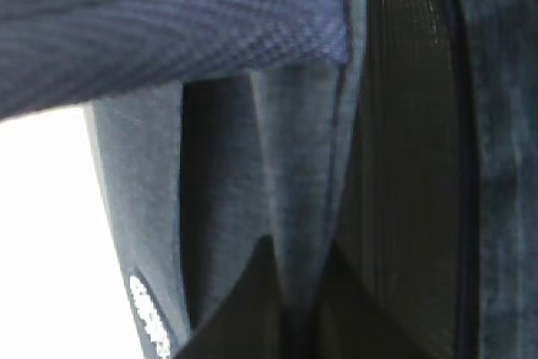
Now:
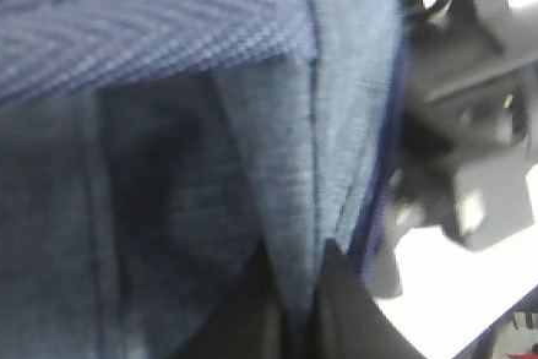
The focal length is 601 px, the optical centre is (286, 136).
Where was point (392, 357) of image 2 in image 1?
on the gripper
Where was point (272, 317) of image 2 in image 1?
on the gripper
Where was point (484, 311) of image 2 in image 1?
out of view
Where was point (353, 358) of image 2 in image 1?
on the gripper
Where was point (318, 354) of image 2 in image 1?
on the gripper
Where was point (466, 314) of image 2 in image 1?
out of view
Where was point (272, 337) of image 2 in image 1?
on the gripper
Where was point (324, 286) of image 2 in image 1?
on the gripper
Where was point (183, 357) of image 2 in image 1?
on the gripper
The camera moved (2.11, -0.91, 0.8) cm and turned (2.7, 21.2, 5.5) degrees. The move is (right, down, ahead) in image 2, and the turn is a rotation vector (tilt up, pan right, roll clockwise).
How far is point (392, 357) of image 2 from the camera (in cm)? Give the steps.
In image 1: it moves with the camera, so can't triangulate
Depth ~ 7.7 cm
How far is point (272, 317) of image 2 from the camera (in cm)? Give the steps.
In image 1: it moves with the camera, so can't triangulate
Depth ~ 8.7 cm
